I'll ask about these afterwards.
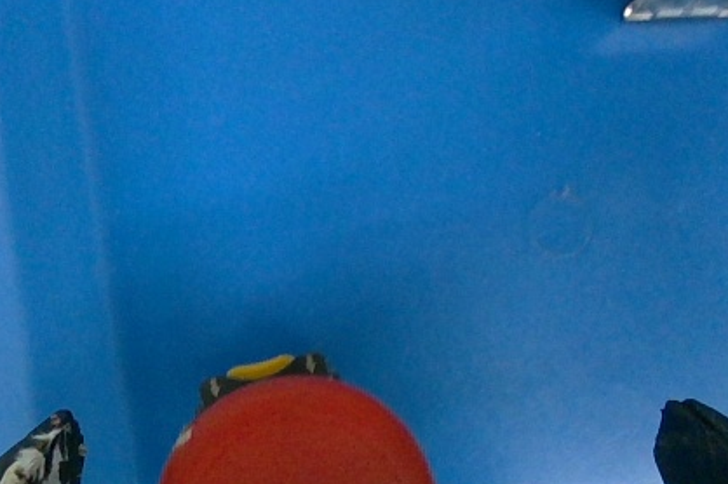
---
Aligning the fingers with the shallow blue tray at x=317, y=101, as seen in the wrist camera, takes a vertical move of 1.7 centimetres up.
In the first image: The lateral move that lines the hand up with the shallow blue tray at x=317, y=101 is 0.8 centimetres left.
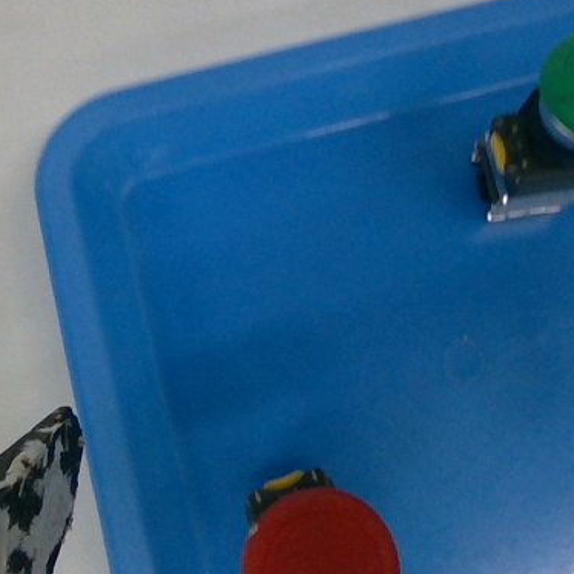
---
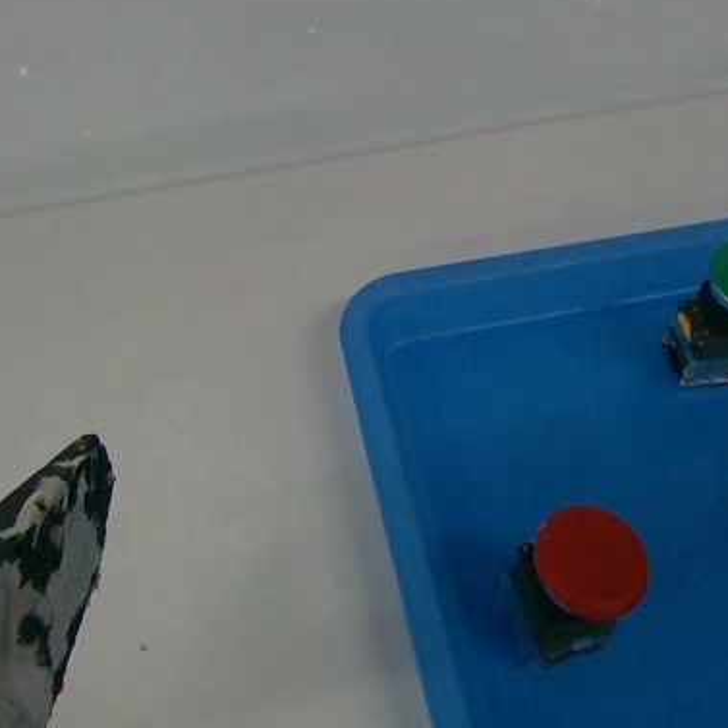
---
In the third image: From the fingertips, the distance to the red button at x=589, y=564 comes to 18.9 centimetres.
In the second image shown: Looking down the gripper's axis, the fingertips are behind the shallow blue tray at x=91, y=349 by 9.5 centimetres.
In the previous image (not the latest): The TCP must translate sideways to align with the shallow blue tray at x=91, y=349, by 7.5 centimetres left.
